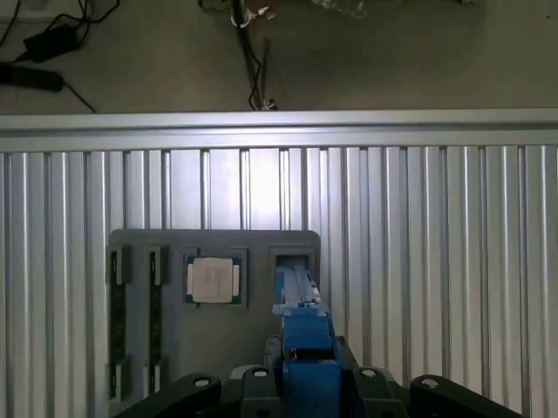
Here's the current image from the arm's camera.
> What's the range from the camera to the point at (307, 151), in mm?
343 mm
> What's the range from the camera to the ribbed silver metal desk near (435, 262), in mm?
341 mm
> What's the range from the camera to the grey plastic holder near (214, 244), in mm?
334 mm
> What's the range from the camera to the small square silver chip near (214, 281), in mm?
318 mm
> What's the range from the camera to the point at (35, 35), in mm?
1180 mm
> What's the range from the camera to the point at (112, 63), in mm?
1185 mm
